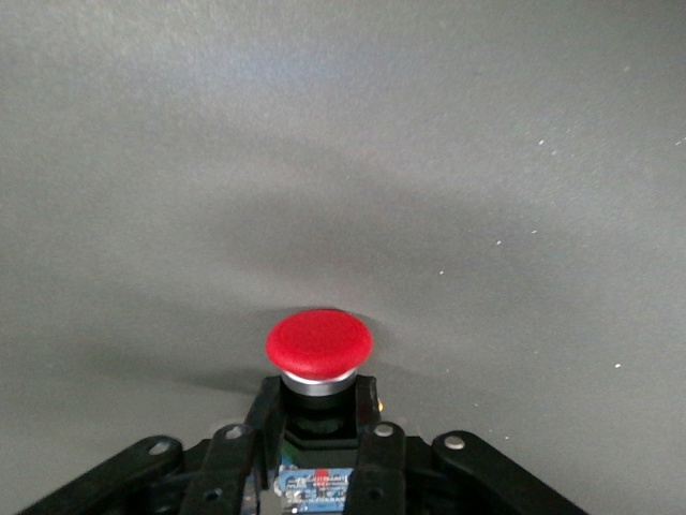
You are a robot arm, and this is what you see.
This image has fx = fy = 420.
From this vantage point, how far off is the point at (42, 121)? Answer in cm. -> 14
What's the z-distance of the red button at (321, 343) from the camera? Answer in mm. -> 149
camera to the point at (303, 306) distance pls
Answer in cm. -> 17
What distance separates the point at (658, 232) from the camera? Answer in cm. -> 17
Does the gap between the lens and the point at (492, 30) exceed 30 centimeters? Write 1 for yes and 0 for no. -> 0
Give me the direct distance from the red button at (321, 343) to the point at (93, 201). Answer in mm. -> 99
